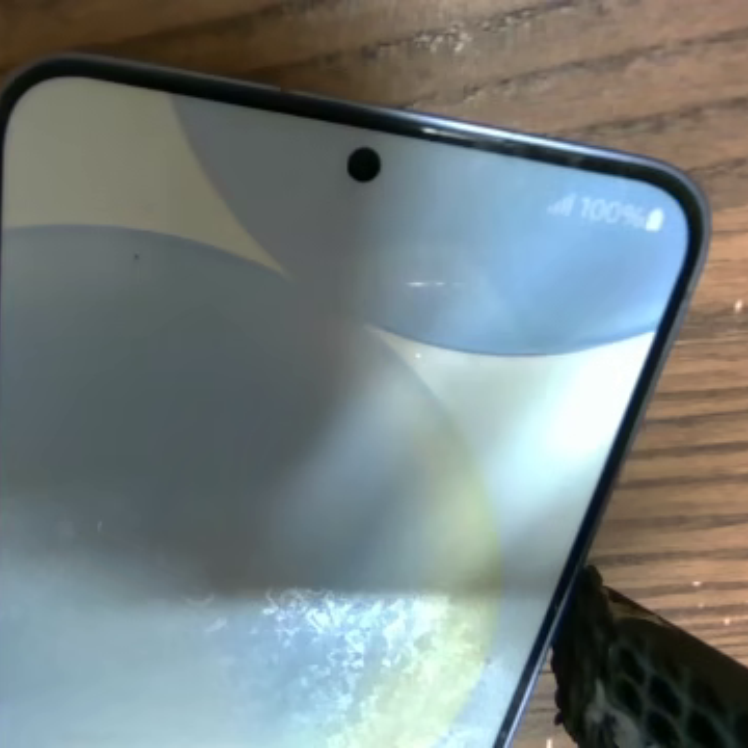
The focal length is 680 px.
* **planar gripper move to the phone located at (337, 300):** 0.01 metres right, 0.05 metres up
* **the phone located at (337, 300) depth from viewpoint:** 0.08 metres
